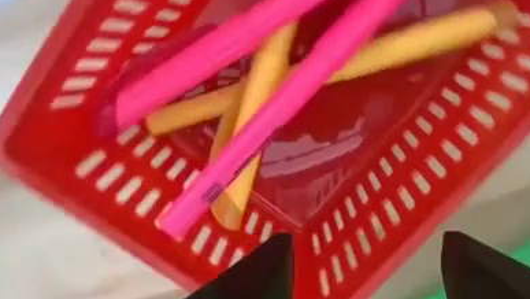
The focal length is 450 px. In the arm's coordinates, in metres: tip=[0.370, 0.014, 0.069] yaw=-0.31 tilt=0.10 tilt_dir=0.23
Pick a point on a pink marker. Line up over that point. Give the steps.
Pink marker: at (232, 41)
Spot straight below the gripper: (339, 169)
Gap right in the image ≈ -0.037 m
Gap up in the image ≈ 0.051 m
Image right, in the arm's axes = (cos(yaw), sin(yaw)) = (cos(-0.31), sin(-0.31)) = (0.952, -0.305)
Image up, in the arm's axes = (-sin(yaw), cos(yaw)) = (0.305, 0.952)
Move = gap right × image right + gap up × image up = -0.037 × (0.952, -0.305) + 0.051 × (0.305, 0.952) = (-0.020, 0.060) m
New position = tip + move = (0.370, 0.014) + (-0.020, 0.060) = (0.350, 0.074) m
Distance to move = √((-0.020)² + 0.060²) = 0.063 m
Lined up to begin with (within 0.02 m)? 0.063 ≥ 0.02, so no
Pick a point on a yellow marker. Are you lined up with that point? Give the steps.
Yellow marker: at (441, 34)
Spot straight below the gripper: (339, 169)
Gap right in the image ≈ 0.034 m
Gap up in the image ≈ 0.053 m
Image right, in the arm's axes = (cos(yaw), sin(yaw)) = (cos(-0.31), sin(-0.31)) = (0.952, -0.305)
Image up, in the arm's axes = (-sin(yaw), cos(yaw)) = (0.305, 0.952)
Move = gap right × image right + gap up × image up = 0.034 × (0.952, -0.305) + 0.053 × (0.305, 0.952) = (0.049, 0.040) m
New position = tip + move = (0.370, 0.014) + (0.049, 0.040) = (0.419, 0.054) m
Distance to move = √(0.049² + 0.040²) = 0.063 m
Lined up (within 0.02 m)? 0.063 ≥ 0.02, so no
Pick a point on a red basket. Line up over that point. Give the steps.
Red basket: at (401, 135)
Spot straight below the gripper: (339, 169)
Gap right in the image ≈ 0.023 m
Gap up in the image ≈ 0.016 m
Image right, in the arm's axes = (cos(yaw), sin(yaw)) = (cos(-0.31), sin(-0.31)) = (0.952, -0.305)
Image up, in the arm's axes = (-sin(yaw), cos(yaw)) = (0.305, 0.952)
Move = gap right × image right + gap up × image up = 0.023 × (0.952, -0.305) + 0.016 × (0.305, 0.952) = (0.027, 0.008) m
New position = tip + move = (0.370, 0.014) + (0.027, 0.008) = (0.397, 0.022) m
Distance to move = √(0.027² + 0.008²) = 0.028 m
Lined up to begin with (within 0.02 m)? 0.028 ≥ 0.02, so no
